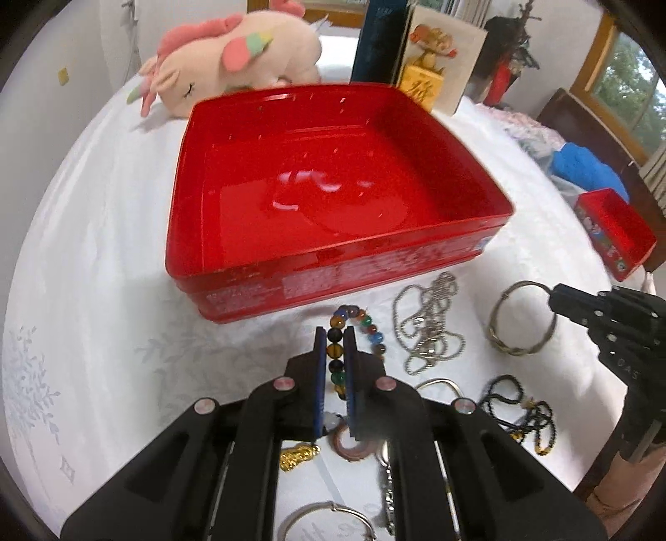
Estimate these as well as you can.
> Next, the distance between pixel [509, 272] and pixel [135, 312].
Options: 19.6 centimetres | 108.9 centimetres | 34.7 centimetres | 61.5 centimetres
34.7 centimetres
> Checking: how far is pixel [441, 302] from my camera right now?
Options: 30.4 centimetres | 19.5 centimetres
19.5 centimetres
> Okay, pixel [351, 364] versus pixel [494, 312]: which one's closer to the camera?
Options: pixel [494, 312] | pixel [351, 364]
pixel [351, 364]
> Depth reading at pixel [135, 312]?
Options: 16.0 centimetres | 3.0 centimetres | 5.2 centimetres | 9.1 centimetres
16.0 centimetres
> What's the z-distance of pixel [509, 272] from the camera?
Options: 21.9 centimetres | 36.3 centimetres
21.9 centimetres
